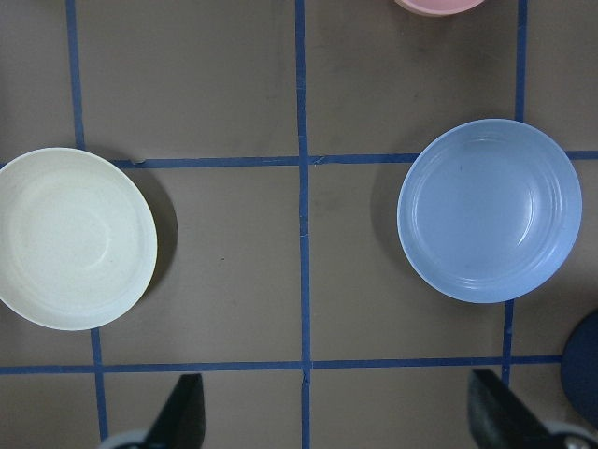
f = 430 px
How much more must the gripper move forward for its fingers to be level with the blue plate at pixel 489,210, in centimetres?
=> 33.6 centimetres
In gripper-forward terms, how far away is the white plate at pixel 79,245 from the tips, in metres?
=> 0.333 metres
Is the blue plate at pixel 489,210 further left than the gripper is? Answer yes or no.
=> no
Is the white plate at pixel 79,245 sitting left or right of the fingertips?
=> left
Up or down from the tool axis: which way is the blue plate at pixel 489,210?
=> up
